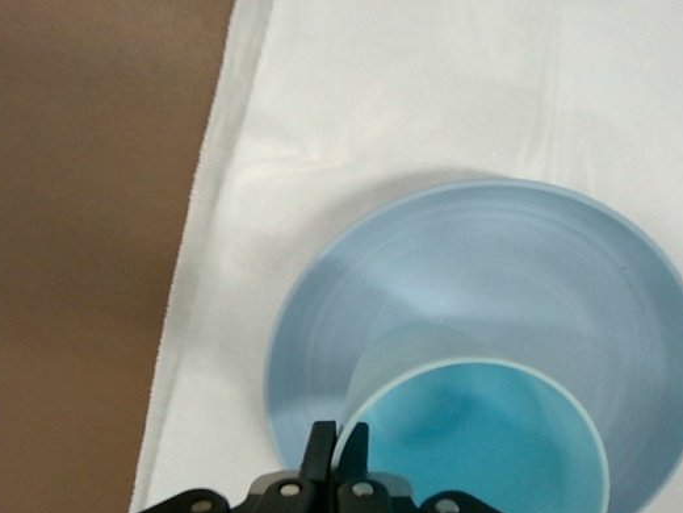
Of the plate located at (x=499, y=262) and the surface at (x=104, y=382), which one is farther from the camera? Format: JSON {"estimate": "surface at (x=104, y=382)"}
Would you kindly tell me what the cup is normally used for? A cup is normally used for drinking.
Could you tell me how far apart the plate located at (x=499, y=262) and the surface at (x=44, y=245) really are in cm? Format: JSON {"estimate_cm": 21.2}
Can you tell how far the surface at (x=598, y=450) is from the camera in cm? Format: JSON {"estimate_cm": 14.6}
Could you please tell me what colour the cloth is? The cloth is white.
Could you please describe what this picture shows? A black gripper is at the rim of a blue cup, which is on a light blue plate resting on a white cloth, with a brown surface to the left.
